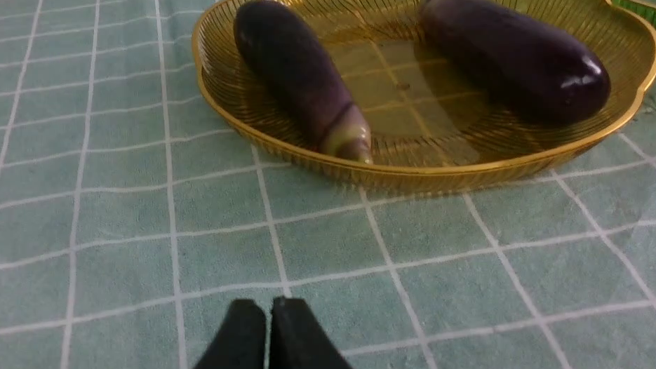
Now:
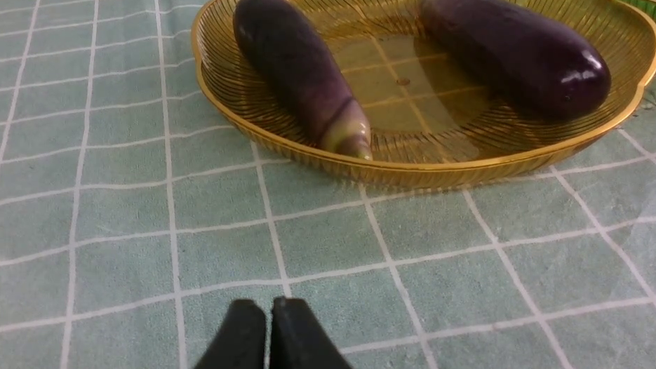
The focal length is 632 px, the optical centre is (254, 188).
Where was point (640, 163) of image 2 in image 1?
[641, 166]
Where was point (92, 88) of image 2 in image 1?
[93, 92]
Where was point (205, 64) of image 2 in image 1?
[205, 69]
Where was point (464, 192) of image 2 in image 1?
[465, 196]
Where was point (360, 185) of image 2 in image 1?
[361, 189]
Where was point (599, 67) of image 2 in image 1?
[599, 72]
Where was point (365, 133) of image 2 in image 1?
[365, 137]
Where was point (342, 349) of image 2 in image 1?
[343, 351]
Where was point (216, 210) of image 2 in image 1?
[216, 214]
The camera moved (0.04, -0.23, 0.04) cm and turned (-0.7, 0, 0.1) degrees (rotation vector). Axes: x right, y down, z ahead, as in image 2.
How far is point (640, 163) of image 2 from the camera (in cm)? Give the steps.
Same point in image 1: (641, 166)
Lens distortion: small
Corrected for the turn = (641, 166) rotated by (0.7, 0, -0.1) degrees = (641, 158)
Shift in y = 158 - 163 = -5 px, too small to triangulate
Depth by eye ≈ 31.4 cm
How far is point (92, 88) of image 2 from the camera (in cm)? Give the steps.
Same point in image 1: (93, 92)
Lens distortion: small
Corrected for the turn = (93, 92) rotated by (0.7, 0, -0.1) degrees = (93, 84)
Shift in y = 84 - 88 = -4 px, too small to triangulate
Depth by eye ≈ 40.6 cm
